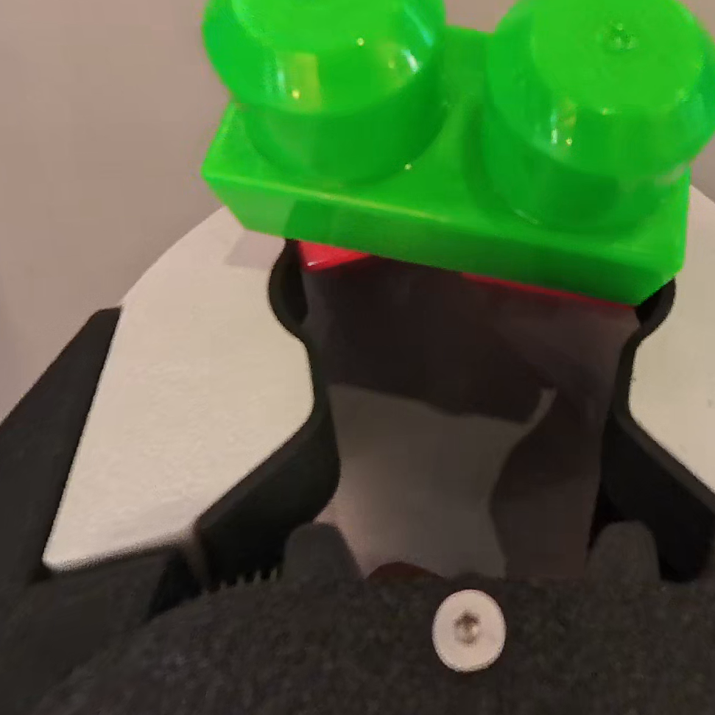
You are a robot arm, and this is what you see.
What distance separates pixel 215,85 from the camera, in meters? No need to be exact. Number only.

0.15

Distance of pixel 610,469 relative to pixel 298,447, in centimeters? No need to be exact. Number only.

4

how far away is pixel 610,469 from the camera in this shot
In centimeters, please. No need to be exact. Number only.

8

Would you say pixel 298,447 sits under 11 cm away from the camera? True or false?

true

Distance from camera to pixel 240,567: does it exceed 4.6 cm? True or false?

true

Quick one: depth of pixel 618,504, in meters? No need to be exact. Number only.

0.08

